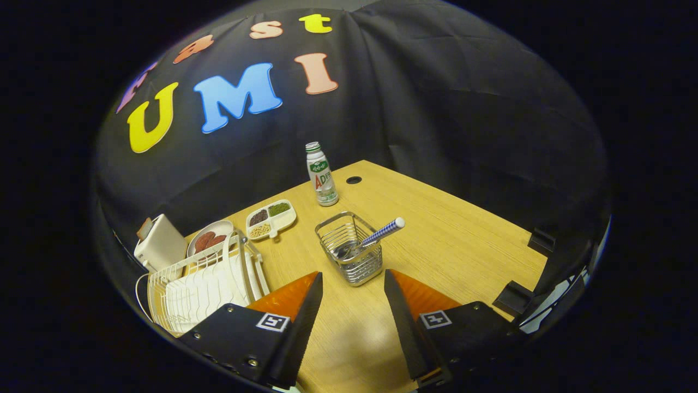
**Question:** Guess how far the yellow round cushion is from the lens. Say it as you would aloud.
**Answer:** yellow round cushion not visible

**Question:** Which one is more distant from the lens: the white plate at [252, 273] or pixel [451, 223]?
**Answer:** pixel [451, 223]

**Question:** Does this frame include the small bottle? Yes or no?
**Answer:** yes

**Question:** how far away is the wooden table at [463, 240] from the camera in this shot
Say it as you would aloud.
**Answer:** twelve inches

